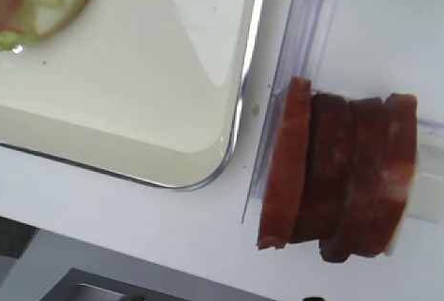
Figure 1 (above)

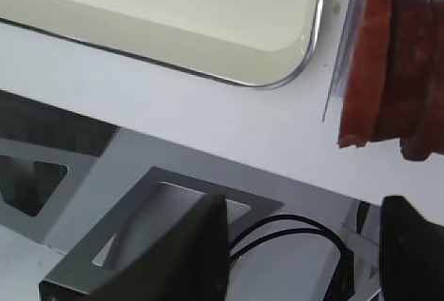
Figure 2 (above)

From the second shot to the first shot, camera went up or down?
up
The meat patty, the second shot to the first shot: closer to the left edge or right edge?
left edge
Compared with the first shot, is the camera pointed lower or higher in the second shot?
lower
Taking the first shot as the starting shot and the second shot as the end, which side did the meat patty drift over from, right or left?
left
